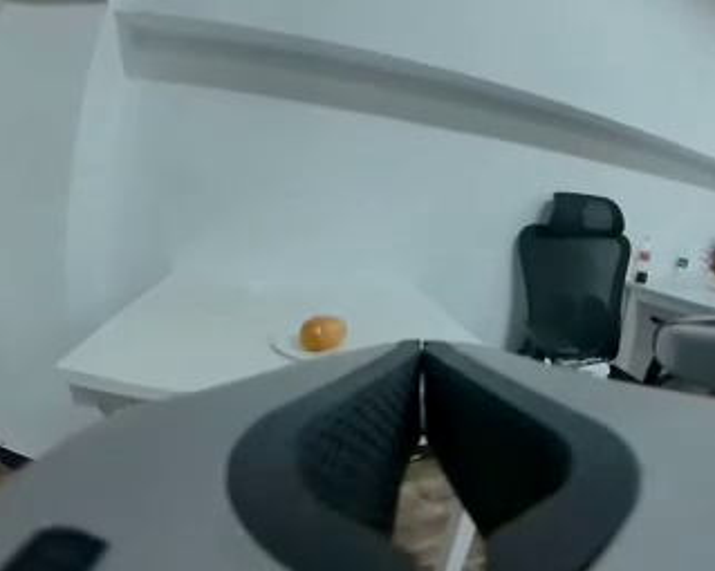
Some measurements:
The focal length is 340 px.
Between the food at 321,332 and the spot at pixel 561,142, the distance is 1.172 m.
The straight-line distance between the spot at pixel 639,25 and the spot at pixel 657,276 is 1.337 m.
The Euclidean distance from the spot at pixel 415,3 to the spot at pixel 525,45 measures 0.416 m.
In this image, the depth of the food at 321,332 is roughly 0.675 m.
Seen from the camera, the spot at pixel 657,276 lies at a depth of 1.433 m.
